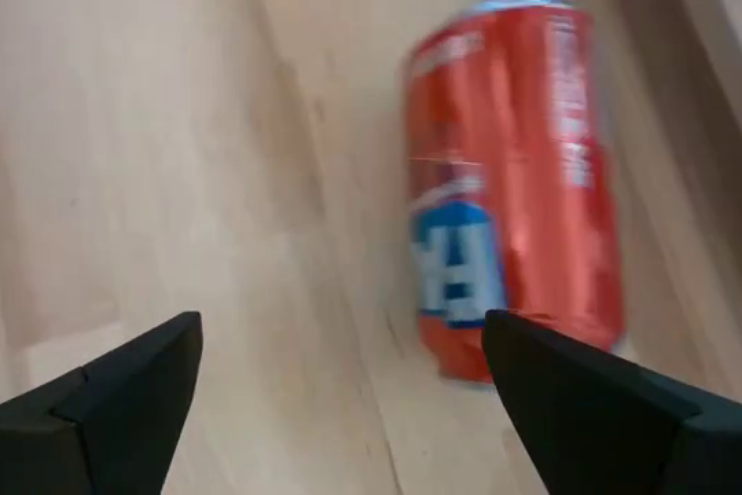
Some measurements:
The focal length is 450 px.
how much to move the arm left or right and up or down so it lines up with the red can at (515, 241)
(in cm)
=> right: 5.0 cm / up: 1.3 cm
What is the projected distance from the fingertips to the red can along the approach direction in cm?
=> 2.7 cm
